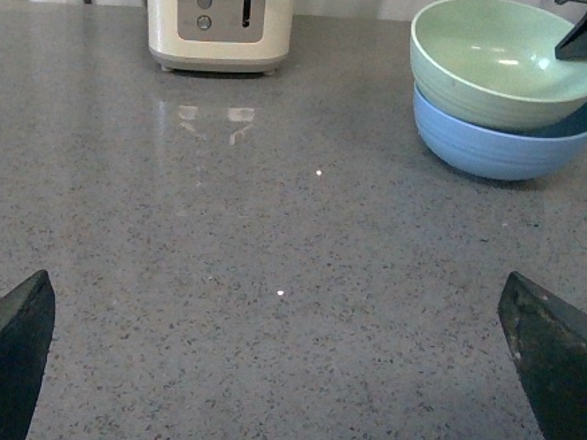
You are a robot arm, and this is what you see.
The axial distance from the jaws to the green bowl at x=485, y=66 is thirty-six centimetres.
Measured sideways from the fingers, the position of the green bowl is twenty-two centimetres right.
